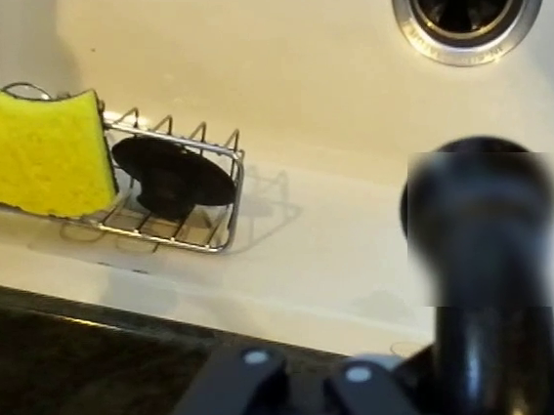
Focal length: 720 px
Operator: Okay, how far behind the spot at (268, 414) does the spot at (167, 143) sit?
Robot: Looks like 13.9in.
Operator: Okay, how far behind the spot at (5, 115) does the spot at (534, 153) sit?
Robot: Looks like 5.1in.
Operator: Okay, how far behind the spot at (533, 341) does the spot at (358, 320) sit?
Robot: Looks like 12.5in.
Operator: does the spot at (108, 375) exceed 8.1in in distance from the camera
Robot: Yes.
